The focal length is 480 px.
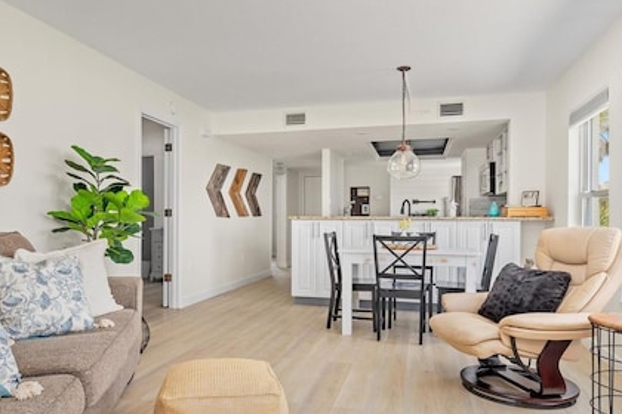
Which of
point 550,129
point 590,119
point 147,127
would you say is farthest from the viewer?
point 147,127

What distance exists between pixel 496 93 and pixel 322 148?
2.77 meters

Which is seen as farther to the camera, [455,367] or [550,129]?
[550,129]

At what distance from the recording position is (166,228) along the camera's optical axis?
5.50 meters

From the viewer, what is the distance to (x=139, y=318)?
2.97 metres

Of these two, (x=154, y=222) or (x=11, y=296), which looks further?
(x=154, y=222)

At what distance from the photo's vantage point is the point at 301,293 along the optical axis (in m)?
5.99

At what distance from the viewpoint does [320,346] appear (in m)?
3.97

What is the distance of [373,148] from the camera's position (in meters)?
8.07

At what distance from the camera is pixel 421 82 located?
518 centimetres

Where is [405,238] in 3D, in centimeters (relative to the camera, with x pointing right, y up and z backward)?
(80, -28, -420)

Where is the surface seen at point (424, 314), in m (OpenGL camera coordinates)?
(0.97, -0.93, -4.21)

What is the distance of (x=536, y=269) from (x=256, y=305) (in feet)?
11.5

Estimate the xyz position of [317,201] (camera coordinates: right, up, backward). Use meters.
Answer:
(0.13, 0.11, -11.08)

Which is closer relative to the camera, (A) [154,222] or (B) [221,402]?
(B) [221,402]

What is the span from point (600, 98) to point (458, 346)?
2.38 metres

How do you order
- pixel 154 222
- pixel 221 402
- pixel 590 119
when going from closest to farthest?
pixel 221 402
pixel 590 119
pixel 154 222

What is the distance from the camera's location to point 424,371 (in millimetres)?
3361

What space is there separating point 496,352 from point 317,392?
3.47 feet

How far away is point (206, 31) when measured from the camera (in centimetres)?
369

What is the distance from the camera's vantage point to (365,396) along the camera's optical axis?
2845mm

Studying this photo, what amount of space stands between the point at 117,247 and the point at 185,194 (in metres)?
2.18

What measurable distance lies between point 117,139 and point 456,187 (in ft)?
20.9
